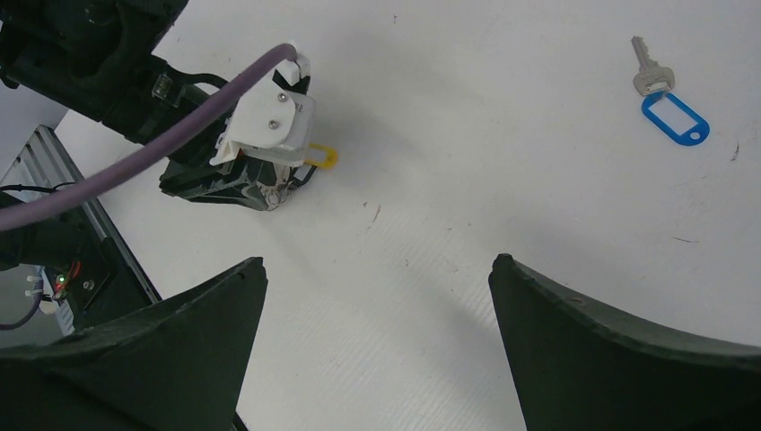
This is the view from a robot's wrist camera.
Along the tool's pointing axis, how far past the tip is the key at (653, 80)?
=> 18.3cm
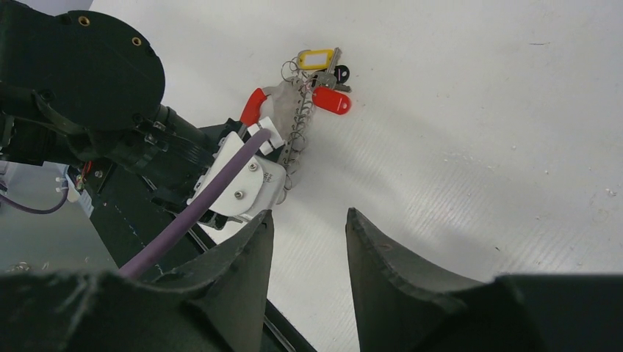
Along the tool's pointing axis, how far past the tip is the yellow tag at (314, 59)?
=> 26.3cm
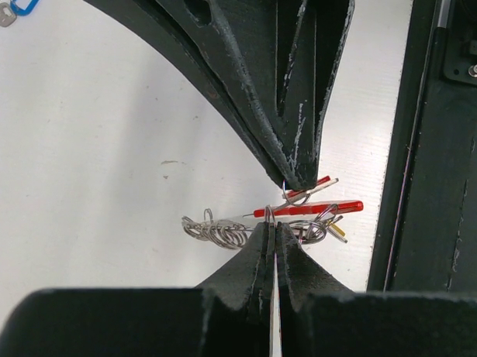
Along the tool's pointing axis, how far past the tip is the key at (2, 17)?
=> 29.4cm
